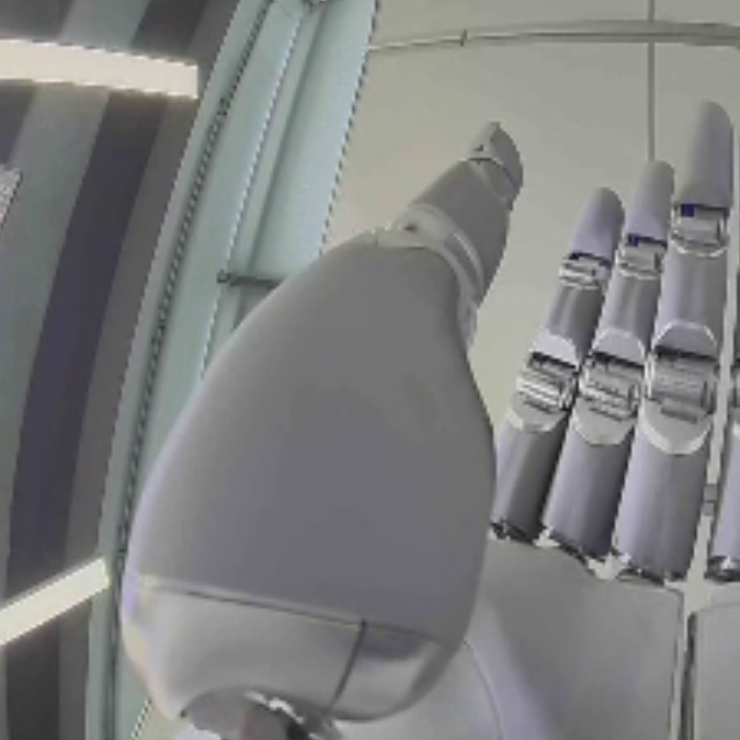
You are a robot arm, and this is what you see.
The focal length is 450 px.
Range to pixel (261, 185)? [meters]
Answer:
Looks like 1.751 m.
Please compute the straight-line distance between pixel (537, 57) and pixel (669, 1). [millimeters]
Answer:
Straight line: 392 mm.
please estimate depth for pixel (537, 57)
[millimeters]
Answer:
About 1026 mm from the camera.
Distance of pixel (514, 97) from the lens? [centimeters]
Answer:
I'd estimate 105.5 cm.
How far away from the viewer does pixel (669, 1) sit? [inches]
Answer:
I'd say 32.4 in.
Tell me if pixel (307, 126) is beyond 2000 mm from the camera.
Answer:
No
